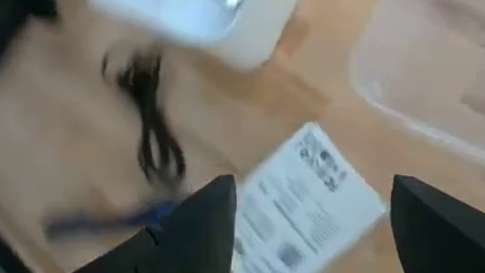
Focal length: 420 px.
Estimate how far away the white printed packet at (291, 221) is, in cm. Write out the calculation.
True size ≈ 8.2 cm
Edges: (251, 174), (327, 263)
Apparent size = √((327 - 251)² + (263 - 174)²) = 117 px
Depth = focal length × true size / apparent size = 420 × 8.2 / 117 = 29.4 cm
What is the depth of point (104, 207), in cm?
37.3
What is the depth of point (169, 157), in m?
0.35
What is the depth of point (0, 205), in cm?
41.1
